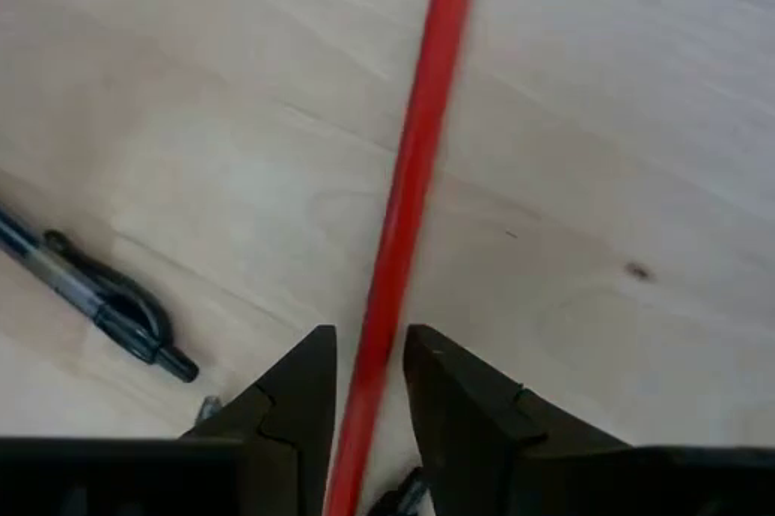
> What's the approach distance from the fingertips to the black pen?
10 millimetres.
> Is my end effector aligned on the black pen inside 30 millimetres?
(A) No
(B) Yes
(A)
> how far left right up down to get on the red pencil
Left by 3 millimetres and down by 14 millimetres.
